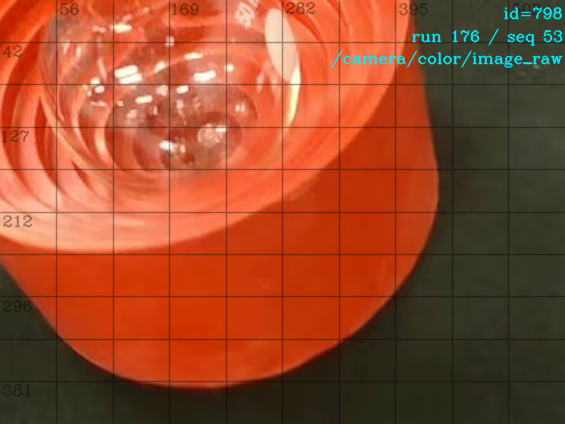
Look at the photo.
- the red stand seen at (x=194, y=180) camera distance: 212 mm
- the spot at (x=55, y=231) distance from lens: 191 mm
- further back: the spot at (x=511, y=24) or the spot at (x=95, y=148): The spot at (x=511, y=24)
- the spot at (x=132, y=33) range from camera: 200 mm
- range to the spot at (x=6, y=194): 205 mm
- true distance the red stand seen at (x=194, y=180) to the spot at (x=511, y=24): 87 mm
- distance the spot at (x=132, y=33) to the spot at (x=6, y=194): 38 mm
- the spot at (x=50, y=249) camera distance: 185 mm
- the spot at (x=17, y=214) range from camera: 197 mm
